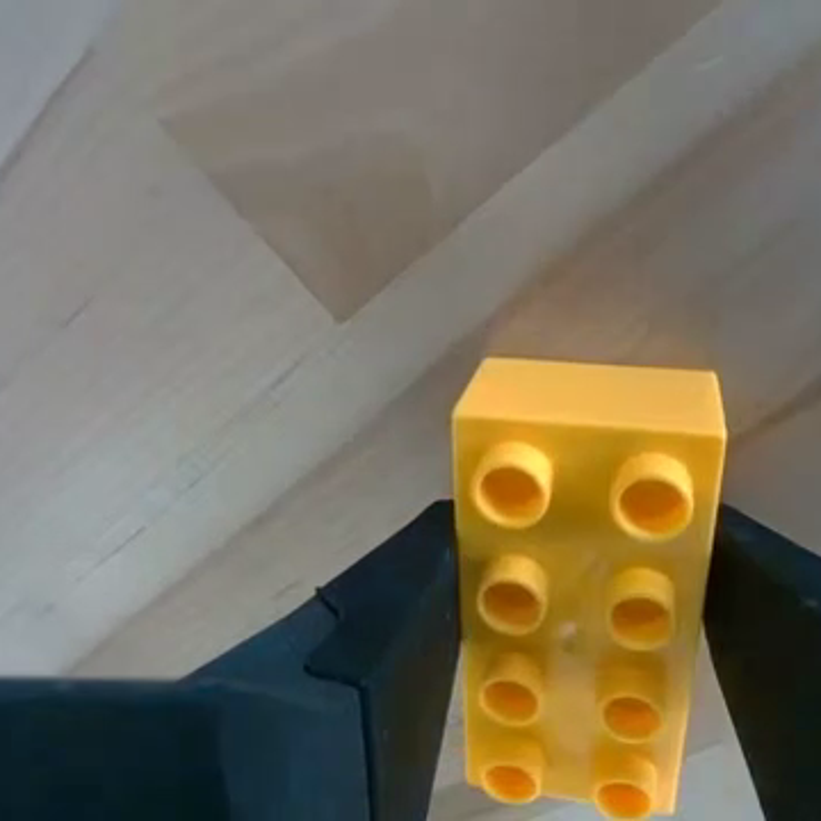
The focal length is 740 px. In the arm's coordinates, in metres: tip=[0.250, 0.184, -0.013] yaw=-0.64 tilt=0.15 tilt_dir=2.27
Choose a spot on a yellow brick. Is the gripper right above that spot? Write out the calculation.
Yellow brick: at (589, 598)
Where the gripper would land: (578, 546)
Gap right in the image ≈ 0.002 m
Gap up in the image ≈ 0.004 m
Image right, in the arm's axes = (cos(yaw), sin(yaw)) = (cos(-0.64), sin(-0.64)) = (0.802, -0.597)
Image up, in the arm's axes = (-sin(yaw), cos(yaw)) = (0.597, 0.802)
Move = gap right × image right + gap up × image up = 0.002 × (0.802, -0.597) + 0.004 × (0.597, 0.802) = (0.004, 0.002) m
Goal = tip + move = (0.250, 0.184) + (0.004, 0.002) = (0.254, 0.186) m
Length of the move = √(0.004² + 0.002²) = 0.004 m
Lined up (within 0.02 m)? 0.004 < 0.02, so yes
